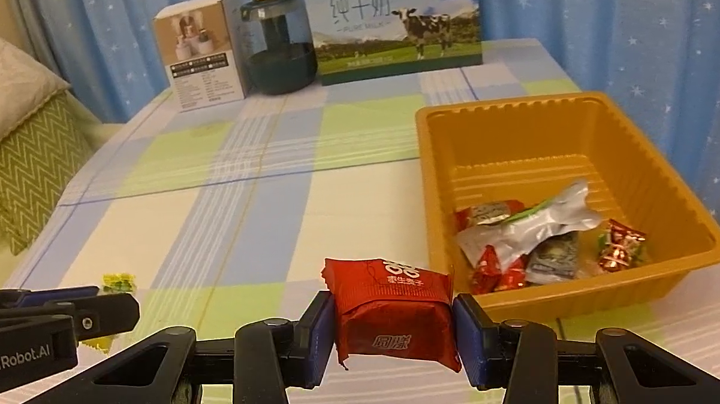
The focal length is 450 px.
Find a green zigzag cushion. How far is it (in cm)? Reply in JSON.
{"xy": [30, 165], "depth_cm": 100.4}
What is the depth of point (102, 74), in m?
1.29
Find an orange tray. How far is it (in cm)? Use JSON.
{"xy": [605, 303], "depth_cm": 28.9}
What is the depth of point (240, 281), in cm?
39.1
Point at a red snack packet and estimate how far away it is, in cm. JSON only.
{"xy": [392, 311], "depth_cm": 13.0}
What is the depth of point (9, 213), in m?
0.97
